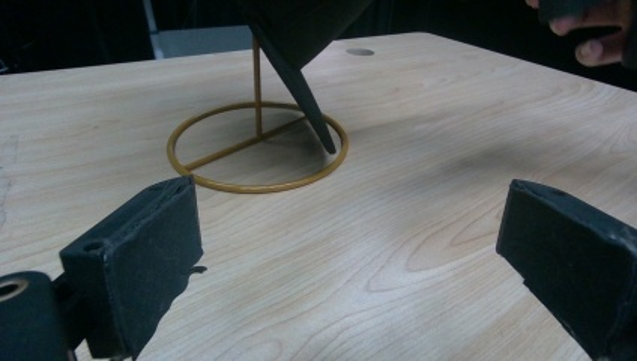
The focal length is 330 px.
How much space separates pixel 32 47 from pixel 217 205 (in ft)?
6.23

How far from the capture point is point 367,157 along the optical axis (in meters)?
0.29

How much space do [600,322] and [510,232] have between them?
1.07 inches

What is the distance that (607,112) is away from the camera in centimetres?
40.1

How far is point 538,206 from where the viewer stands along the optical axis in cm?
7.3

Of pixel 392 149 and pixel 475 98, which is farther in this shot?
pixel 475 98

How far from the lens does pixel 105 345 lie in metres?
0.06

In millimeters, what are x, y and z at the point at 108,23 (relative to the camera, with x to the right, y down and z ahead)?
(-893, -671, 1376)

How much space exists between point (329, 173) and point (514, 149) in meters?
0.19

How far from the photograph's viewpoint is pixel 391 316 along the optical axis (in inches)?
6.48

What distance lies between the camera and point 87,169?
0.26m

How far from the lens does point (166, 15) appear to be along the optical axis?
5.377 ft

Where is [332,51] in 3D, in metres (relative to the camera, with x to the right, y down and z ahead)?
(0.024, -0.225, 0.568)

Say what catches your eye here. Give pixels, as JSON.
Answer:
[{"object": "gold wire stand", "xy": [259, 137]}]

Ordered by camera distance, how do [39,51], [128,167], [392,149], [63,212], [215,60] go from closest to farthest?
[63,212], [128,167], [392,149], [215,60], [39,51]

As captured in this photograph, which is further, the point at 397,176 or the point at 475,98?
the point at 475,98

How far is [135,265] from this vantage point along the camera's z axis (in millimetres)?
65

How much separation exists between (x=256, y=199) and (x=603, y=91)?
0.53m
